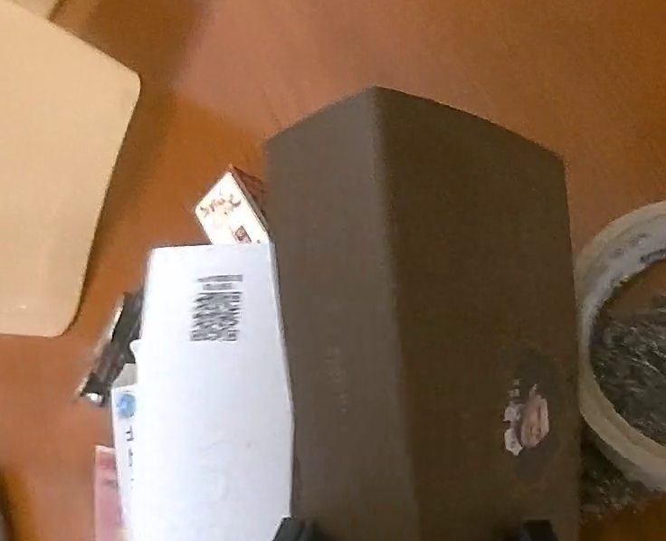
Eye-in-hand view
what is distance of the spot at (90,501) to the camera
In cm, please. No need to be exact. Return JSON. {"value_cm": 32}
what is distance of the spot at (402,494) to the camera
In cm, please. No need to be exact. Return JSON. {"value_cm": 9}
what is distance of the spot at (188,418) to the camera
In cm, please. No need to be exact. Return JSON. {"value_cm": 14}
